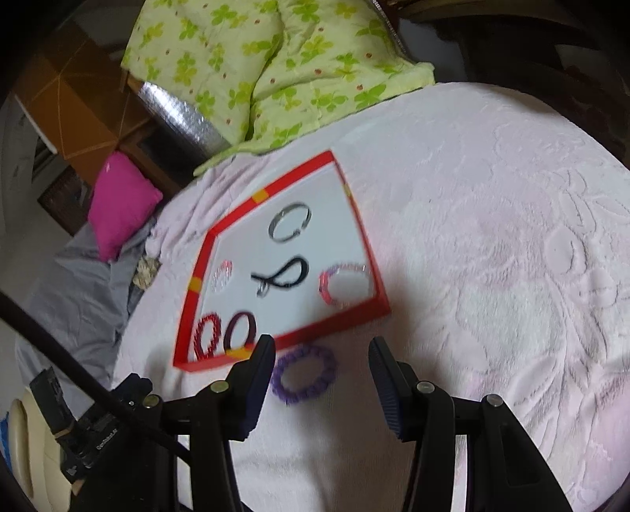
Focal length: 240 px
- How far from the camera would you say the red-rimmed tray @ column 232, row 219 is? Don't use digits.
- Four hundred five millimetres
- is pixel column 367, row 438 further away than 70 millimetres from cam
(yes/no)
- Yes
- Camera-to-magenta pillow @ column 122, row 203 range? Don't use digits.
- Six hundred forty-seven millimetres
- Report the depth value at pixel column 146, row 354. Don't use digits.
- Three hundred eighty-four millimetres
